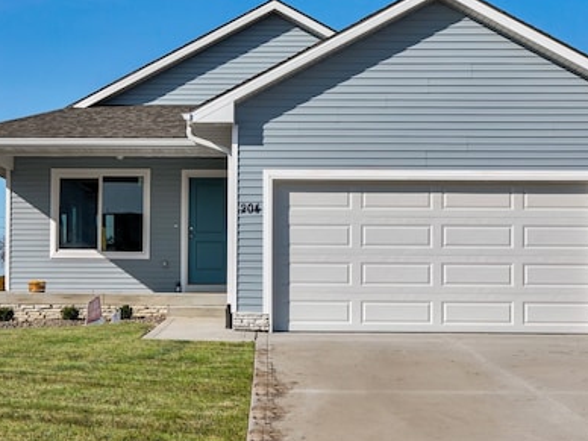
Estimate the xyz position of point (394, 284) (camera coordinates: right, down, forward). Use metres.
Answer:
(1.52, 0.96, 10.42)

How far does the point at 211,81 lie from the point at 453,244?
7.26 metres

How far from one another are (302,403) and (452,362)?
2.70 meters

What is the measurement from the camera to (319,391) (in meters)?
6.56

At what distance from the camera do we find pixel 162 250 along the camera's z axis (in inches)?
522

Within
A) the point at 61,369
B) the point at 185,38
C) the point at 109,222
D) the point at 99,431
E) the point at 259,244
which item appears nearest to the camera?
the point at 99,431

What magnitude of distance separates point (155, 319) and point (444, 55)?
21.9 feet

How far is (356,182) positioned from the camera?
1055cm

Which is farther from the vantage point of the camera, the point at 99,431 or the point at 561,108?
the point at 561,108

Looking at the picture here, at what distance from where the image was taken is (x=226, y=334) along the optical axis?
9.93m

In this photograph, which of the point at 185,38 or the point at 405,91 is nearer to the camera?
the point at 405,91

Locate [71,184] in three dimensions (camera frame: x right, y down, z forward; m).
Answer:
(-4.32, -0.71, 13.33)

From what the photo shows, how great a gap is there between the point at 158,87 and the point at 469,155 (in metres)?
7.61

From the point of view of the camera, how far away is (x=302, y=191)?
34.5ft

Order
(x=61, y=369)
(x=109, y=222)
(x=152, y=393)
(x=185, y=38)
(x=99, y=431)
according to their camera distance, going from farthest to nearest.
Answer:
1. (x=185, y=38)
2. (x=109, y=222)
3. (x=61, y=369)
4. (x=152, y=393)
5. (x=99, y=431)

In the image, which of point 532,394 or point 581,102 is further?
point 581,102

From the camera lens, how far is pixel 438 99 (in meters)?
10.5

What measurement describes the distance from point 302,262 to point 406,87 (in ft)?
10.2

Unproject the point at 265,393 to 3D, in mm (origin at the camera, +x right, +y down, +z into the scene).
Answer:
(-264, 1615, 6429)

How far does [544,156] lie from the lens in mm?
10510

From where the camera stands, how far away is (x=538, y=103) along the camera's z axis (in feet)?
34.5

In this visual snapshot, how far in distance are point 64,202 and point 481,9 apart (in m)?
8.30

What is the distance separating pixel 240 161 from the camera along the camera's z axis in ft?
34.1
